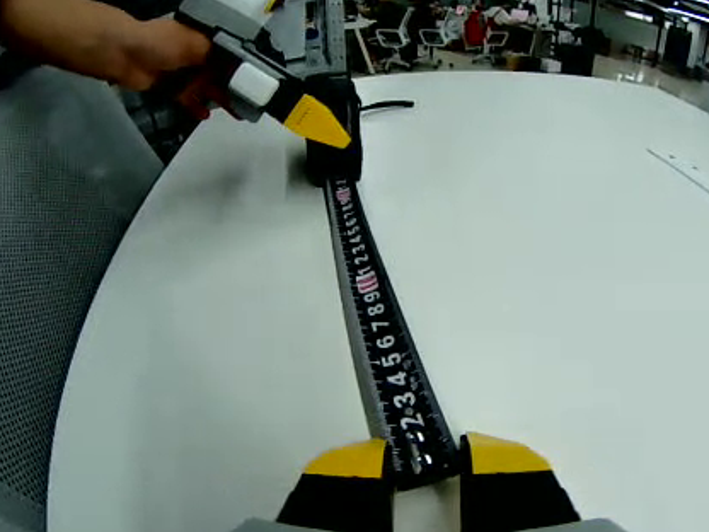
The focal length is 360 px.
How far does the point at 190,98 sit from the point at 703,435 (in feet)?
1.338

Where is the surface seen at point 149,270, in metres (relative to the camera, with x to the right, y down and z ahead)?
(-0.158, 0.003, 0.242)

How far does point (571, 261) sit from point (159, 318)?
0.855ft

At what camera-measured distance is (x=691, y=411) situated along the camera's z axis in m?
0.103

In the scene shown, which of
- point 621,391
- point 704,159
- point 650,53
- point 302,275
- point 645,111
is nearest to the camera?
point 621,391

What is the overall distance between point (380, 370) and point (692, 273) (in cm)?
22.3

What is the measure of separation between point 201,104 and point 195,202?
0.291 feet

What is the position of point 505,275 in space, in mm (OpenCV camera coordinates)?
(85, 5, 193)

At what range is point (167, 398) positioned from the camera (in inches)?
6.27

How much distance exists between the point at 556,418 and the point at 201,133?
551 millimetres

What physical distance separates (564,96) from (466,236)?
19.04 inches

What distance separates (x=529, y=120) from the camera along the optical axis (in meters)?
0.392

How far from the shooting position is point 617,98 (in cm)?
52.1

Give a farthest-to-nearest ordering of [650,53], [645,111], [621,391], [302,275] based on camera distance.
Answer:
[650,53] > [645,111] > [302,275] > [621,391]

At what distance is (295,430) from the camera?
0.141 m

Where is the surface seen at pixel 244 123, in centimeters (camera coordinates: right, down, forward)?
(-16.9, -20.4, 48.5)

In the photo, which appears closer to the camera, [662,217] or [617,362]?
[617,362]

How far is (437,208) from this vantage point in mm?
252

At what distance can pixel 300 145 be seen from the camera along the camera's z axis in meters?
0.378

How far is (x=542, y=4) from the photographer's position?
12.382ft

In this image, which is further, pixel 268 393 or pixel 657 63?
pixel 657 63

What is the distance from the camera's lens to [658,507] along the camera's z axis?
0.261ft

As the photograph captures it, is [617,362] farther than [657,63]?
No
